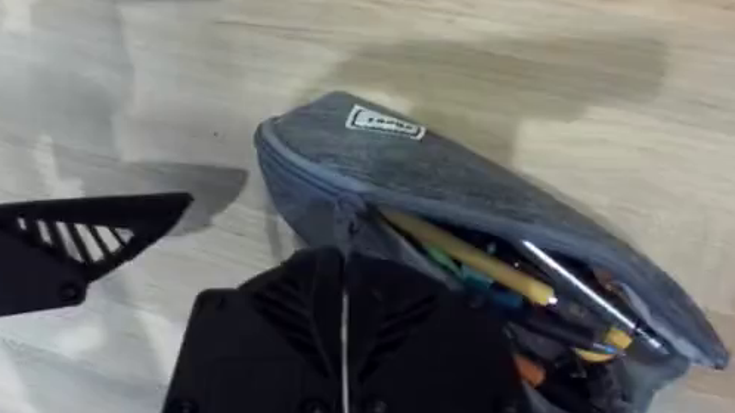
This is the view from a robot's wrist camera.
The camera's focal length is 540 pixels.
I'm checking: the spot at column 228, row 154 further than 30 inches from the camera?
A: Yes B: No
B

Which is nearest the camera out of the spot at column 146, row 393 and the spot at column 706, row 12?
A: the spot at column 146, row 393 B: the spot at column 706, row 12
B

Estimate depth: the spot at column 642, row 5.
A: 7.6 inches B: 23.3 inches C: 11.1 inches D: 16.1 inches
C

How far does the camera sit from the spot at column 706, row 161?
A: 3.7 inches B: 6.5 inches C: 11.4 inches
C

